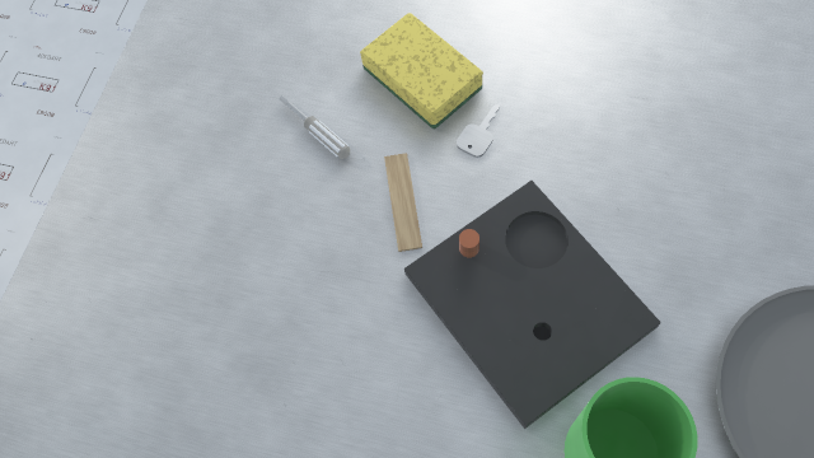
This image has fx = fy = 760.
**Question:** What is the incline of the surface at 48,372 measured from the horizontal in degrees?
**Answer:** 0°

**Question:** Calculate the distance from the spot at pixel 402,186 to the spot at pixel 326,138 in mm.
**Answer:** 83 mm

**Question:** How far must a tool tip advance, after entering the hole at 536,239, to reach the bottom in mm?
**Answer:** 7 mm

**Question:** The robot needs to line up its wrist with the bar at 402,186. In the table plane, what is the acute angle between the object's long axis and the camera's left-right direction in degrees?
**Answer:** 82°

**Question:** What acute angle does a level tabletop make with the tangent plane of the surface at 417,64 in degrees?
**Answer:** 0°

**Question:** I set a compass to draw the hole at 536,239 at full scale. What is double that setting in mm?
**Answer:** 51 mm

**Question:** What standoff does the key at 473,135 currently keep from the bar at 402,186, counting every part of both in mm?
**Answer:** 45 mm

